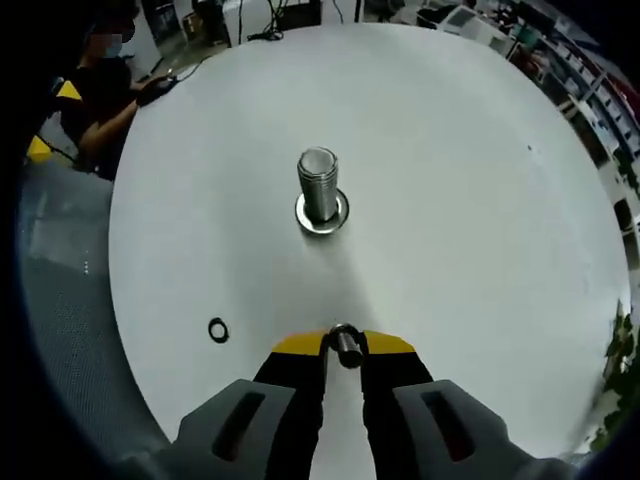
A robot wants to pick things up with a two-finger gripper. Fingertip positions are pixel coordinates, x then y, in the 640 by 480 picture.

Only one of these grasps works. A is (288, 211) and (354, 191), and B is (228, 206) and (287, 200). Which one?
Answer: A

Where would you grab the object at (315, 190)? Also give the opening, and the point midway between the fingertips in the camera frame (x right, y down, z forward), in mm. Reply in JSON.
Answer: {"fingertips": [[284, 200], [355, 193]], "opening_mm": 41, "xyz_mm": [-9, -24, 118]}

